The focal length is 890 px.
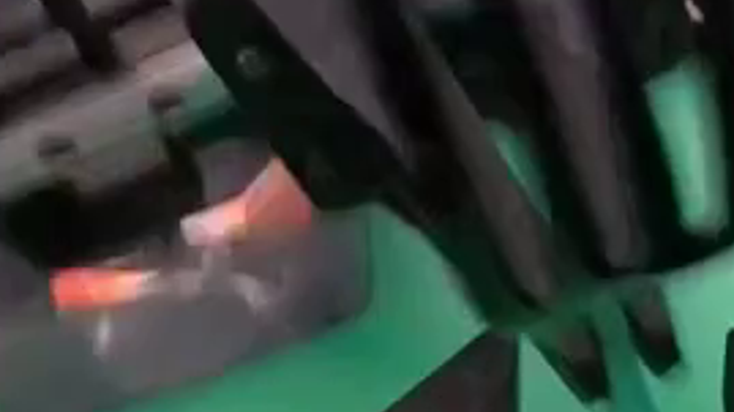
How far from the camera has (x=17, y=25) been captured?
5.77 inches

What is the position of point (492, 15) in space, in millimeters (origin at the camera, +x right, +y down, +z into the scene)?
(18, -27, 125)

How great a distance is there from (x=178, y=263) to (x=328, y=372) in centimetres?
7.8

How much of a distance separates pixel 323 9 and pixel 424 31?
0.01m

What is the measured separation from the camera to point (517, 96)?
4.88 inches

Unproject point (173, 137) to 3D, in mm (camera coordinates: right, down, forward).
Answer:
(-33, -12, 167)

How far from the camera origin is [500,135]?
129mm

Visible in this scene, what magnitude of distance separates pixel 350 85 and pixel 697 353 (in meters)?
0.22

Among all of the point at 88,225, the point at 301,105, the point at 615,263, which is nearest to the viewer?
the point at 615,263

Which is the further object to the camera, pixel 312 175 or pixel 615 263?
pixel 312 175

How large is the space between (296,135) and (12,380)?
31.6 cm

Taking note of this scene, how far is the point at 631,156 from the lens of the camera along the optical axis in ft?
0.37

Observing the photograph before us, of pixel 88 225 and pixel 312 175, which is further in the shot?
pixel 88 225

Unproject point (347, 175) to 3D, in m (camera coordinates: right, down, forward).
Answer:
(-0.002, -0.005, 0.142)

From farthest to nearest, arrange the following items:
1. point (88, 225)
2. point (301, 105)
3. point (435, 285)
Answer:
point (435, 285) → point (88, 225) → point (301, 105)

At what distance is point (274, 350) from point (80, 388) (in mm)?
84

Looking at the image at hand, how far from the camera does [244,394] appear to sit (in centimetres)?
39.6

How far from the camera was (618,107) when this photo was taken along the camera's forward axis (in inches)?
4.50

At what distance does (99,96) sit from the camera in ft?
0.52

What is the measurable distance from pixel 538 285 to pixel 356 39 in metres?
0.04

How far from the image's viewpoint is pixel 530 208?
127 mm

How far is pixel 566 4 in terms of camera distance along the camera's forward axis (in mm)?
118

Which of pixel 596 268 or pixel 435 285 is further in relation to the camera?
pixel 435 285
